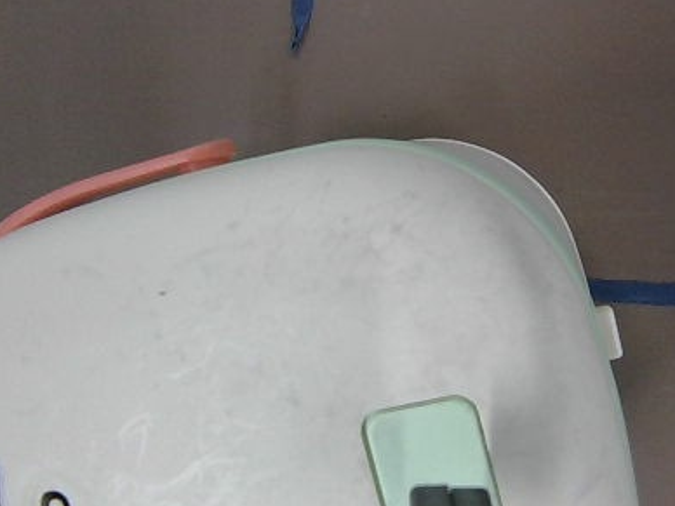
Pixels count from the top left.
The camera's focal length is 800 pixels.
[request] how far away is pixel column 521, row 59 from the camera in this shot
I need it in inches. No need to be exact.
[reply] About 13 inches.
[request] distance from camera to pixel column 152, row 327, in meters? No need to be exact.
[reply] Somewhere near 0.19 meters.
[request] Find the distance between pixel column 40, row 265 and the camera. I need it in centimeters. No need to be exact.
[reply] Around 20 centimeters.
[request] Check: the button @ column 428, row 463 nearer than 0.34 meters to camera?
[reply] yes
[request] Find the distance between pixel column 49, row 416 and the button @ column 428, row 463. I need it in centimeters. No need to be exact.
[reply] It comes to 9 centimeters.
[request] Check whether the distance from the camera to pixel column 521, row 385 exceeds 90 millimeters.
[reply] yes
